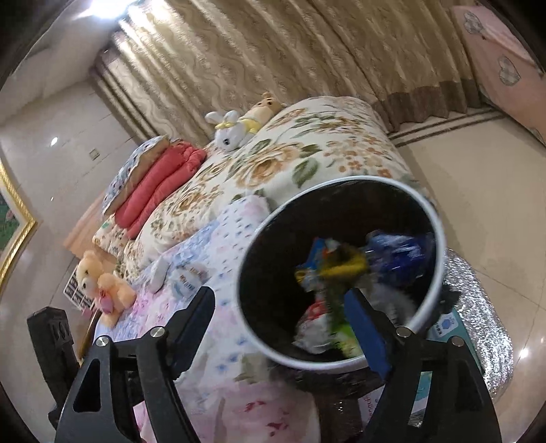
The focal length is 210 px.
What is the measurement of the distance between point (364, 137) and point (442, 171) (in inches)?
25.56

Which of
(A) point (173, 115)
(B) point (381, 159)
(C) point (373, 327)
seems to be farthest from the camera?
(A) point (173, 115)

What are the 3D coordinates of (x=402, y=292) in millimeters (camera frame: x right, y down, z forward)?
(115, 54, 164)

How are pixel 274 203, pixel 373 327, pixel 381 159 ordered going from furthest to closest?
pixel 274 203 → pixel 381 159 → pixel 373 327

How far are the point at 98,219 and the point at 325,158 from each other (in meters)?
1.54

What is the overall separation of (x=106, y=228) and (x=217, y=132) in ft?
3.36

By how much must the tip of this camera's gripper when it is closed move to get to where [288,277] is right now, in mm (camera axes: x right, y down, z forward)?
(13, 19, 133)

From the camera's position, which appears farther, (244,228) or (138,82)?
(138,82)

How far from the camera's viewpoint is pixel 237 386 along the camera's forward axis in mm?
162

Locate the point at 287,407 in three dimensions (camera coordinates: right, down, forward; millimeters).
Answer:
(9, 157, 143)

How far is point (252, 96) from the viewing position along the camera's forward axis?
4.101 feet

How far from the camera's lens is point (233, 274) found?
0.942ft

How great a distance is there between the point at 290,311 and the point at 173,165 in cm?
92.1

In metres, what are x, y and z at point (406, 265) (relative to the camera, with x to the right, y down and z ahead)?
(0.104, 0.025, 0.146)

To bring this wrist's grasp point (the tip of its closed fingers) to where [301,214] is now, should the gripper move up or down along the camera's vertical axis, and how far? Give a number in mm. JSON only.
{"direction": "up", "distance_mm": 60}

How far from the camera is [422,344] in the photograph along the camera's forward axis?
6.1 centimetres

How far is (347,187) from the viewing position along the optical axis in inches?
9.03

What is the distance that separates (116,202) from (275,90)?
3.934 ft

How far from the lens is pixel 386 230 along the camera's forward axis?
0.740 feet

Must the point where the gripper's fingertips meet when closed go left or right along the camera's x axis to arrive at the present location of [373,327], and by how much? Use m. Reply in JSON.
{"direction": "right", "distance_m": 0.039}

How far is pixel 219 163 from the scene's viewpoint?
0.74m

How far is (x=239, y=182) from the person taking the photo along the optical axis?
49.8 centimetres

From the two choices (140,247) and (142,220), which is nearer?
(140,247)

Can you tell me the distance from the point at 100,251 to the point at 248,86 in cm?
151.5

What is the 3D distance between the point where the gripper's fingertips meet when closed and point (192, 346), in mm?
66

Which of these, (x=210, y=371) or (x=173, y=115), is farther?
(x=173, y=115)

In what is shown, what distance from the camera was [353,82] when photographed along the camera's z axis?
1020mm
